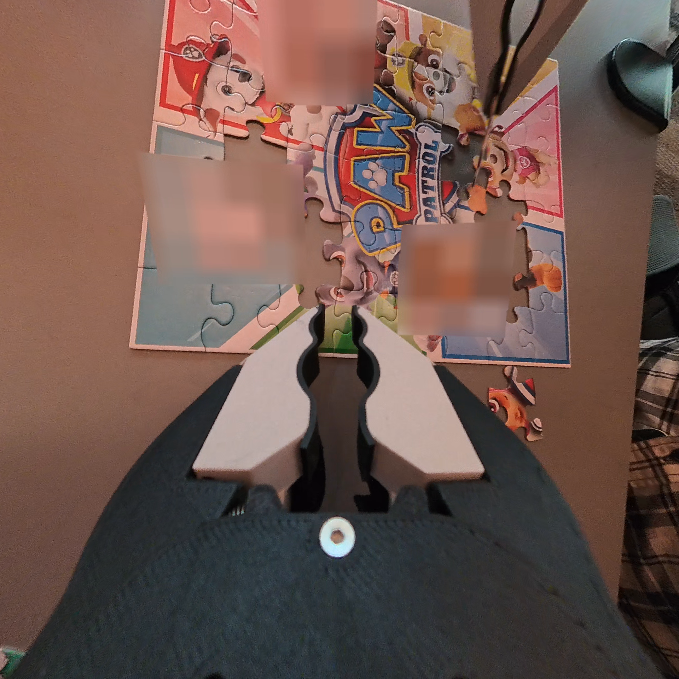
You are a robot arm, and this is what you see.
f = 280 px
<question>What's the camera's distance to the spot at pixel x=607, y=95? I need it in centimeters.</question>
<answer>Estimated at 23.1 cm.</answer>
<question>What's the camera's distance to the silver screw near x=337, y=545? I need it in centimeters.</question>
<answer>Estimated at 5.2 cm.</answer>
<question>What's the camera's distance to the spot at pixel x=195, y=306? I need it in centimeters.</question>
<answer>Estimated at 14.1 cm.</answer>
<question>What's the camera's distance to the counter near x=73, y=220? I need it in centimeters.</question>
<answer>Estimated at 13.1 cm.</answer>
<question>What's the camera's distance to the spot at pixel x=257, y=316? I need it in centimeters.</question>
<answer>Estimated at 14.8 cm.</answer>
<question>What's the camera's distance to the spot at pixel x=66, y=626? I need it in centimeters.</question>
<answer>Estimated at 4.3 cm.</answer>
